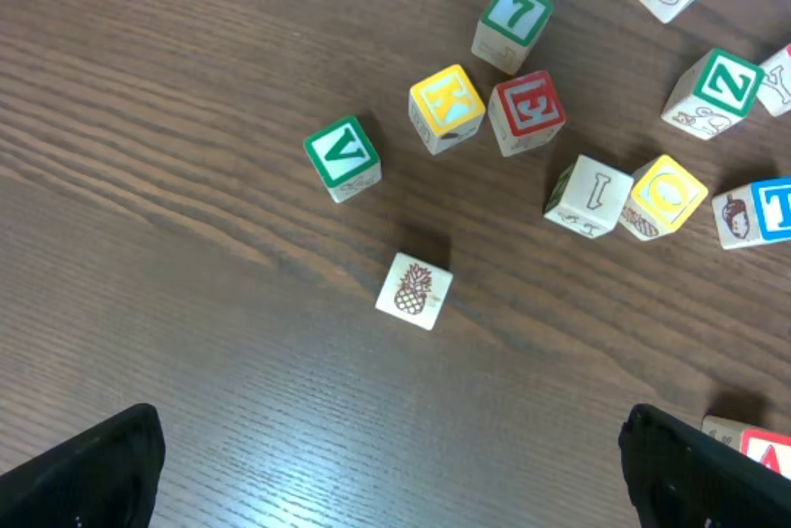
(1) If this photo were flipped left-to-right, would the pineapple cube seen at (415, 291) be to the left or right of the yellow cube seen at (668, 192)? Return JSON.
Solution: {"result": "right"}
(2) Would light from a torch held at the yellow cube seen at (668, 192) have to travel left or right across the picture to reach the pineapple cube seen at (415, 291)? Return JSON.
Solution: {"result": "left"}
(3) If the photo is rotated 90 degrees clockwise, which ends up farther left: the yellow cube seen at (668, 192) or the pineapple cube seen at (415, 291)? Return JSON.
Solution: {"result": "the pineapple cube"}
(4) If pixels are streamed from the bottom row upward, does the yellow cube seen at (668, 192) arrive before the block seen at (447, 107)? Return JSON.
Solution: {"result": "yes"}
